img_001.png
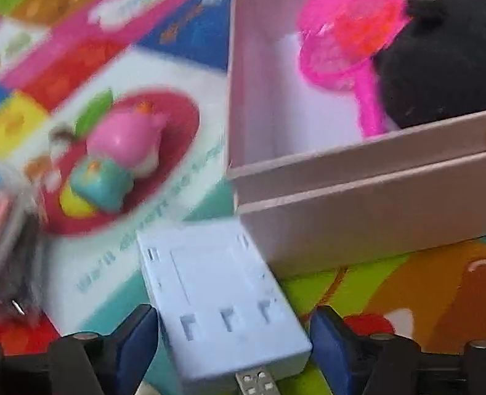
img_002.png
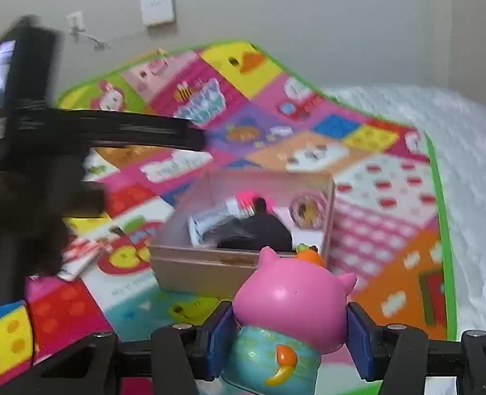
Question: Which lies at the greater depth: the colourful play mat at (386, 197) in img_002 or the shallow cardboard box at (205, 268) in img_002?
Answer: The more distant is the colourful play mat.

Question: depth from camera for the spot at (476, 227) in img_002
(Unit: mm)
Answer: Roughly 444 millimeters.

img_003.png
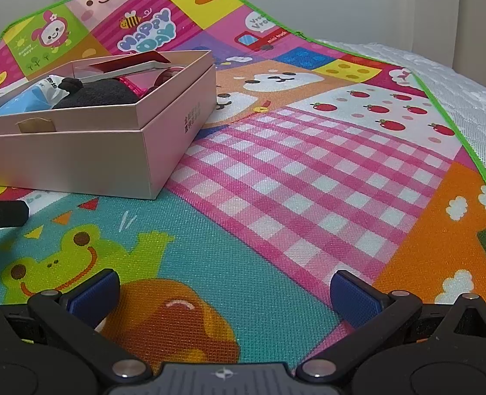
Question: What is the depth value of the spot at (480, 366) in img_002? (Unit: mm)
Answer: Its depth is about 62 millimeters.

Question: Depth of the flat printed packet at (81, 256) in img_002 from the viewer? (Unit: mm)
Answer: That's 501 millimeters.

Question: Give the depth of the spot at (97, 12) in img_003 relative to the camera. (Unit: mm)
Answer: The camera is 637 millimeters from the spot at (97, 12) in img_003.

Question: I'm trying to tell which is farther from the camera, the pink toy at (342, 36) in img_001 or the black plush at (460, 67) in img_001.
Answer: Farther: the pink toy

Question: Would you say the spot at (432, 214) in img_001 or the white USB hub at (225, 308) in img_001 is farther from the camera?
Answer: It would be the spot at (432, 214) in img_001.

